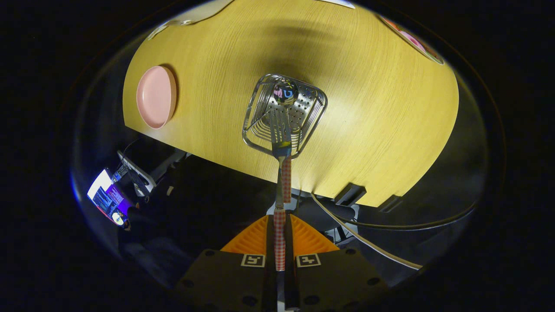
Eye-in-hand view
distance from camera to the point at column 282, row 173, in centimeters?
13.7 centimeters.
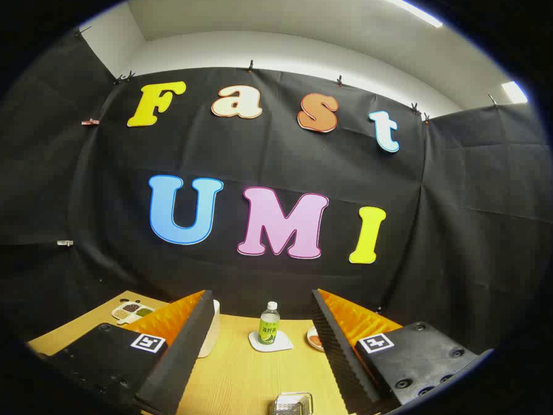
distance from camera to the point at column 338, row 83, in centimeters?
86.7 centimeters.
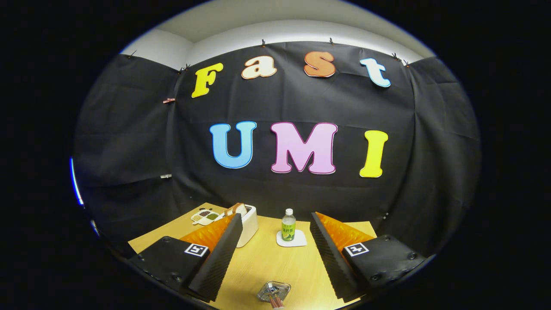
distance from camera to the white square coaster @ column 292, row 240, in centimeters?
55.4 centimeters.
